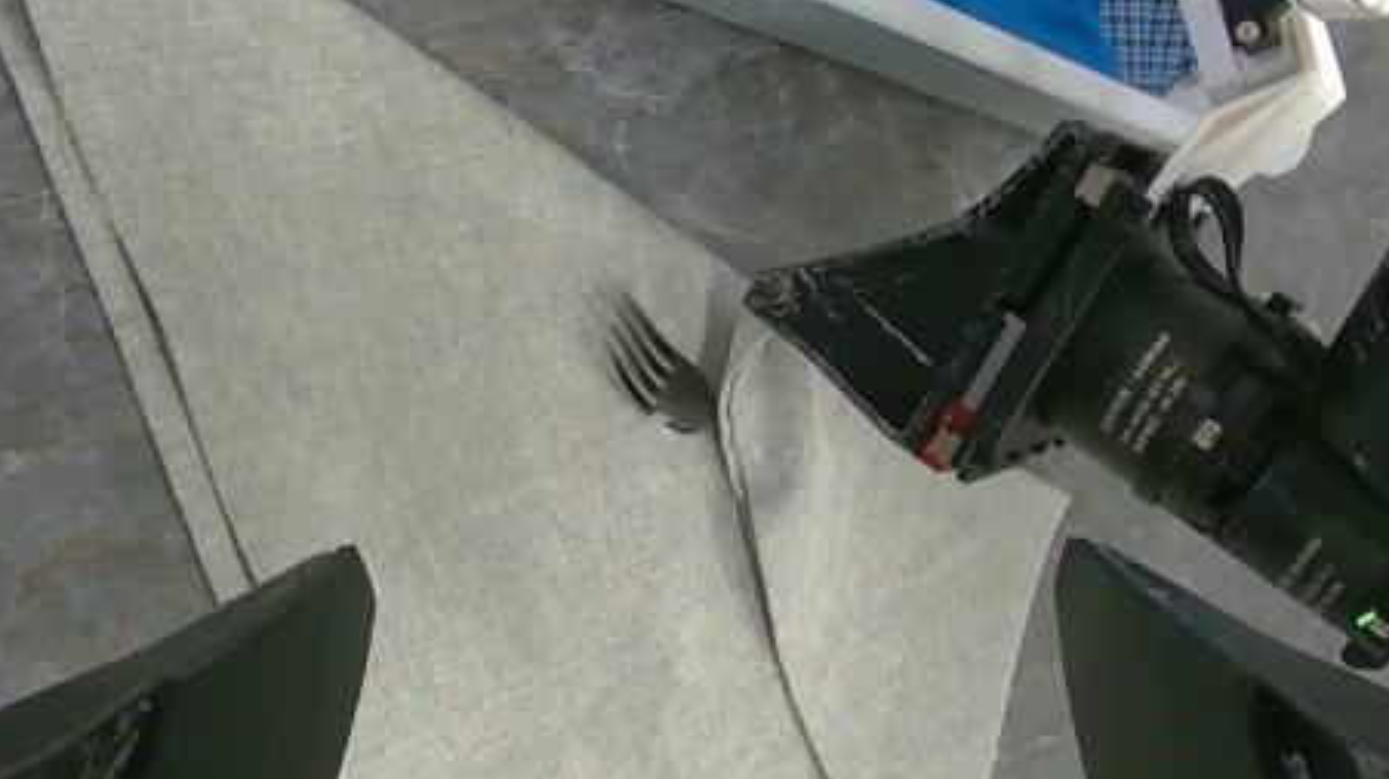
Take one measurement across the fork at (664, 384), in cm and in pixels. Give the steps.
Real size ≈ 4.8 cm
Opposite edges: (611, 327), (706, 428)
Apparent size = sqrt((706 - 611)^2 + (428 - 327)^2) = 139 px
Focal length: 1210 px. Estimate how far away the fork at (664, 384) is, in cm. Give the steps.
Depth = focal length * real size / apparent size = 1210 * 4.8 / 139 = 41.8 cm
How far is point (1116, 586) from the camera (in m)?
0.128
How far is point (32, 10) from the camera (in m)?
0.299
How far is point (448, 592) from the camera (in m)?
0.362
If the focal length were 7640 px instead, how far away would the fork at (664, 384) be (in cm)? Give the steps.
Depth = focal length * real size / apparent size = 7640 * 4.8 / 139 = 263.8 cm
